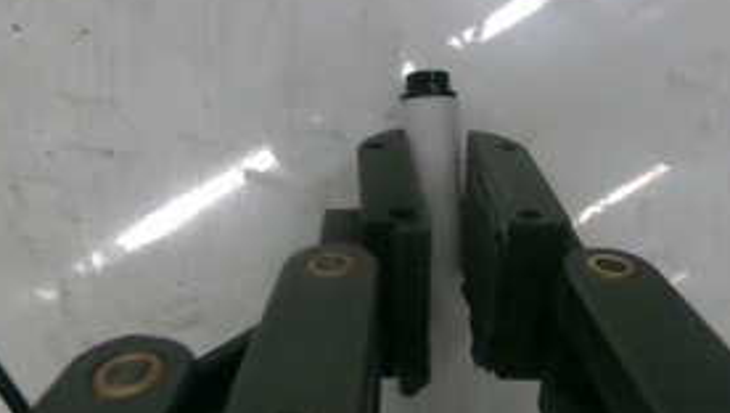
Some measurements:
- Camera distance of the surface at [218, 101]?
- 4 in
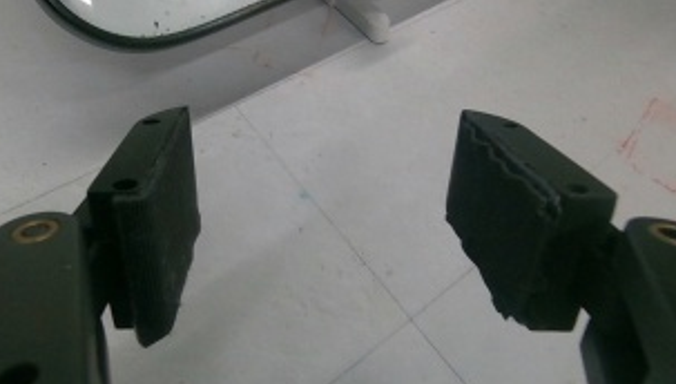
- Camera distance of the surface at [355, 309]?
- 6 in
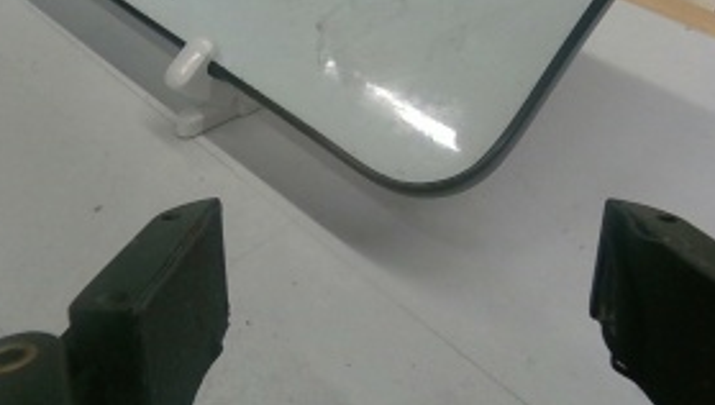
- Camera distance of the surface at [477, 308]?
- 7 in
